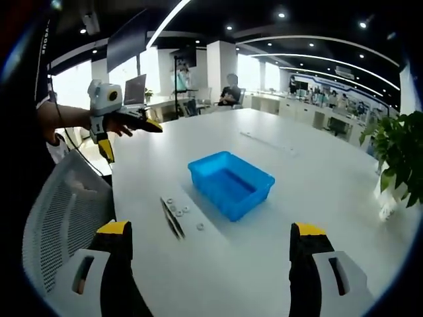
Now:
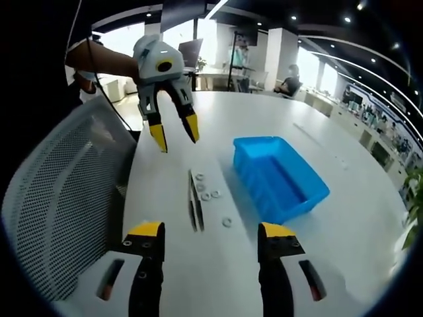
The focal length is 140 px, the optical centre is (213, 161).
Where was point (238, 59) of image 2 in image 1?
[181, 83]
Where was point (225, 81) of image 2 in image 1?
[172, 107]
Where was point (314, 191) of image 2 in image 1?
[263, 184]
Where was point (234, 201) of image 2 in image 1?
[201, 211]
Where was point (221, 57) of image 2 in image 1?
[165, 83]
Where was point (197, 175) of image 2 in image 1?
[167, 200]
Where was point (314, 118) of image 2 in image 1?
[260, 120]
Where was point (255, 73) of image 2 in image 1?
[199, 92]
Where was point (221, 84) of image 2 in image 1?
[169, 111]
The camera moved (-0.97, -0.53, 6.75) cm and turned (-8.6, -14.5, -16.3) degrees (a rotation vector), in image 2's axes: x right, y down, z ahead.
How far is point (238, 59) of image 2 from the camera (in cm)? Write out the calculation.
Same point in image 1: (181, 83)
Lens distortion: too large to triangulate
Depth by eye ~ 159.8 cm
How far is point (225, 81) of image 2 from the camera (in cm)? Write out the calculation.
Same point in image 1: (172, 107)
Lens distortion: too large to triangulate
Depth by eye ~ 228.1 cm
